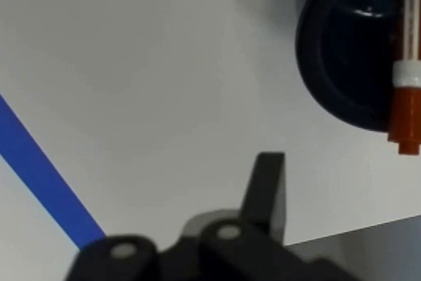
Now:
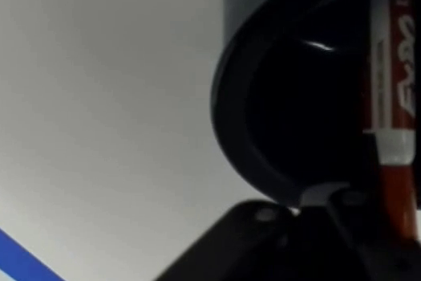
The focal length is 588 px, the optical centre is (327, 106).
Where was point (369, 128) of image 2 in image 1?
[400, 60]
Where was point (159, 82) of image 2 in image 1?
[211, 31]
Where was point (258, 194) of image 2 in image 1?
[272, 143]
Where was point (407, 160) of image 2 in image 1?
out of view
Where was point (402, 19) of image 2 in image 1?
out of view
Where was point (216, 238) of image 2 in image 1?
on the gripper
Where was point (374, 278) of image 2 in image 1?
on the gripper
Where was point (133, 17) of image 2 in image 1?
out of view
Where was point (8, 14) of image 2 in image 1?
out of view
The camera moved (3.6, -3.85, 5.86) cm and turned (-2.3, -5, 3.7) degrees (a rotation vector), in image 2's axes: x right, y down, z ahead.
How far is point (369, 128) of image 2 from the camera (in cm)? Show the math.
Match in image 1: (400, 60)
Lens distortion: small
With the camera's turn undone = (400, 60) rotated by (2.3, 5, -3.7) degrees = (449, 29)
Shift in y = 29 − 128 = -99 px
Pixels from centre = 29 − 106 = -77 px
Depth = (focal length × move down − pixels from centre × move ahead) / shift = (588 × (-3.85) − (-77) × 5.86) / (-99) = (-2263.8 − (-451.22)) / (-99) = -1812.58 / (-99) = 18.3 cm
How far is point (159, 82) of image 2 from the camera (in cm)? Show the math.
Match in image 1: (211, 31)
Lens distortion: small
With the camera's turn undone = (211, 31) rotated by (2.3, 5, -3.7) degrees = (258, 14)
Shift in x = 258 − 159 = 99 px
Pixels from centre = 258 − 327 = -69 px
Depth = (focal length × move right − pixels from centre × move ahead) / shift = (588 × 3.6 − (-69) × 5.86) / 99 = (2116.8 − (-404.34)) / 99 = 2521.14 / 99 = 25.5 cm
